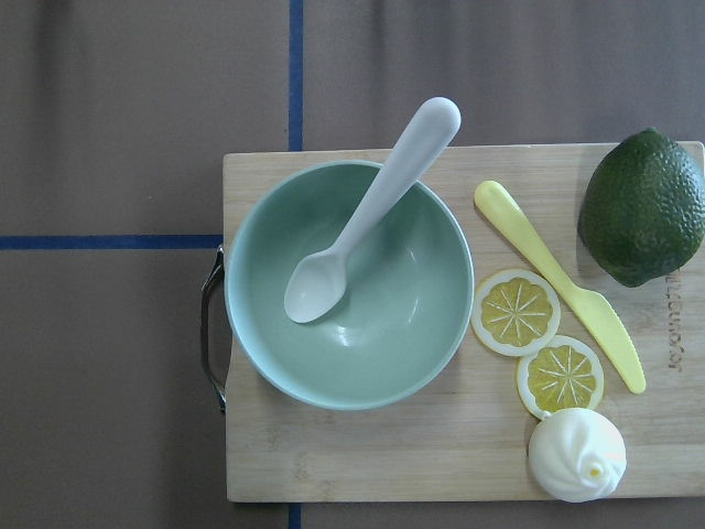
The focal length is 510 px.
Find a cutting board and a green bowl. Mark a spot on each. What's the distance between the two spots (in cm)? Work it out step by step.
Cutting board: pixel (332, 474), depth ≈ 34.4 cm
Green bowl: pixel (364, 330), depth ≈ 32.3 cm
Gap in the image plane ≈ 10.2 cm
Depth gap = 34.4 - 32.3 = 2.1 cm
Distance = sqrt(gap in the image plane^2 + depth gap^2) = sqrt(10.2^2 + 2.1^2) = 10.4 cm
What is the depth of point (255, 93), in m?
0.369
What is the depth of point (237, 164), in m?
0.351
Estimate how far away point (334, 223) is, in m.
0.323
